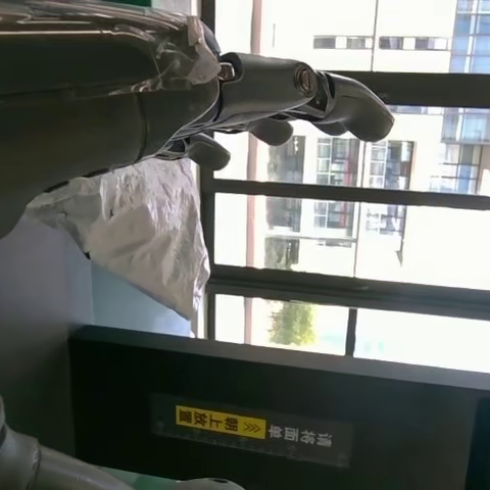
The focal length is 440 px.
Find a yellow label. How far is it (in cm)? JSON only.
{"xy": [222, 423], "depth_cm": 40.8}
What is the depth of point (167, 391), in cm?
41.4
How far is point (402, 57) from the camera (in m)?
1.91
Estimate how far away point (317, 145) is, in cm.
204.6
